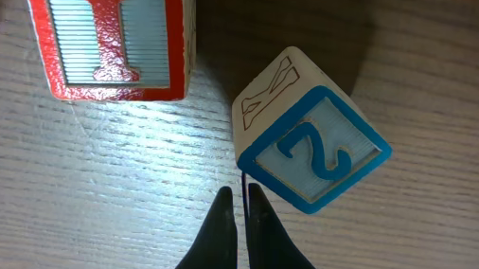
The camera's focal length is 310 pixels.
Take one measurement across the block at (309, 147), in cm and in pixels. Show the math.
Physical size ≈ 4.0 cm
Edges: (248, 86), (349, 187)
Size in pixels = √((349 − 248)² + (187 − 86)²) = 143 px
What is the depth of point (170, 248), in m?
0.13
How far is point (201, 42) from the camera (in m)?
0.09
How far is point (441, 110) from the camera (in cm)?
10.6
